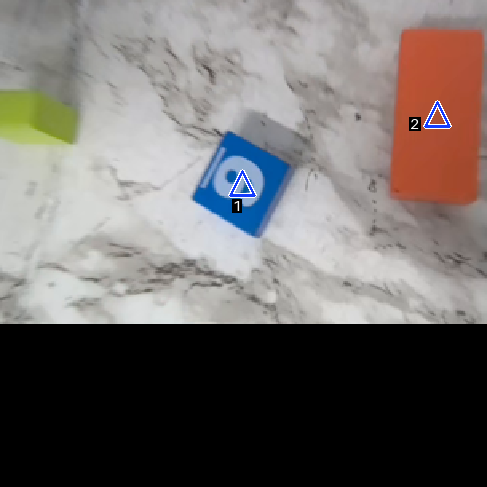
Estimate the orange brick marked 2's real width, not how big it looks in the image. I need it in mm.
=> around 30 mm
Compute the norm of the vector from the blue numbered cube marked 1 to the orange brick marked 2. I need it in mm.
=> around 76 mm
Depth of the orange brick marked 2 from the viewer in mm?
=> around 169 mm
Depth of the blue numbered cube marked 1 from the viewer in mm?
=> around 180 mm
